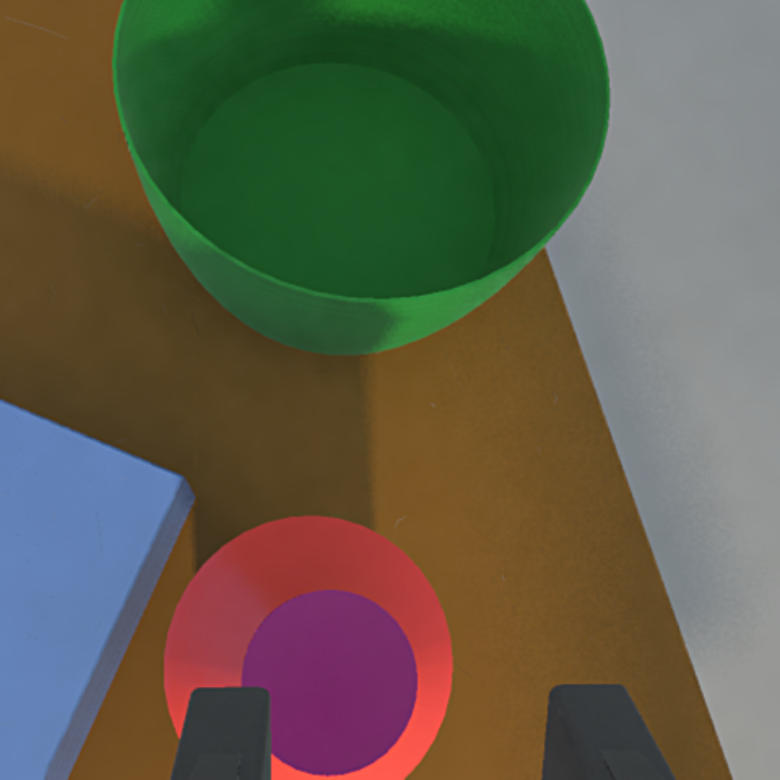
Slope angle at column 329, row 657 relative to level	0 degrees
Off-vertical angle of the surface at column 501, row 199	15 degrees
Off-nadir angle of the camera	17 degrees
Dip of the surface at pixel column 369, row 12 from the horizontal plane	80 degrees
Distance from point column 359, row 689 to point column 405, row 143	27.6 centimeters
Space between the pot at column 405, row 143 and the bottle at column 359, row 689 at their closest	6.6 centimeters
